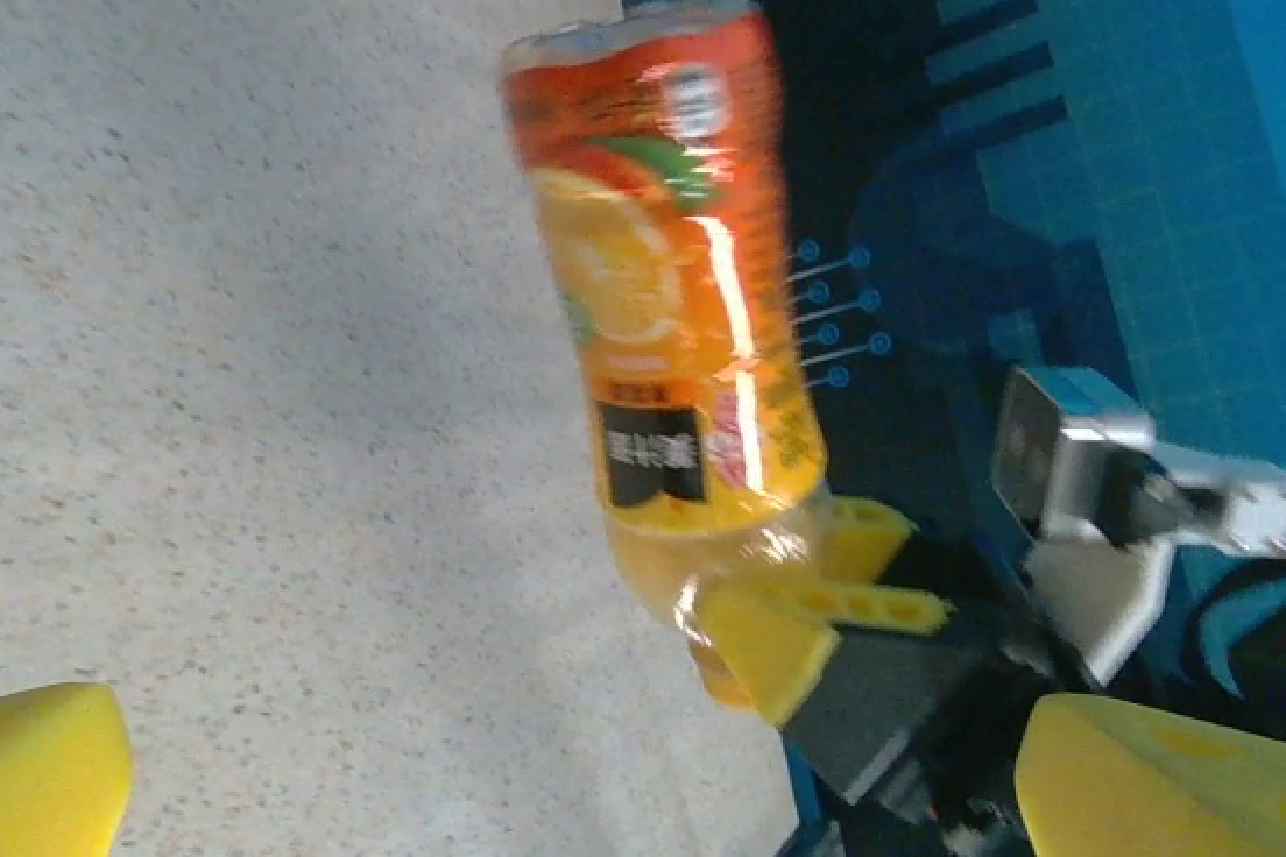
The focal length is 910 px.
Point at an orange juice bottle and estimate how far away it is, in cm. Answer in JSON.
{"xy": [644, 119], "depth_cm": 19.1}
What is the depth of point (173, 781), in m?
0.301
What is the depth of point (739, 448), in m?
0.227
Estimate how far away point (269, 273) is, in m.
0.388
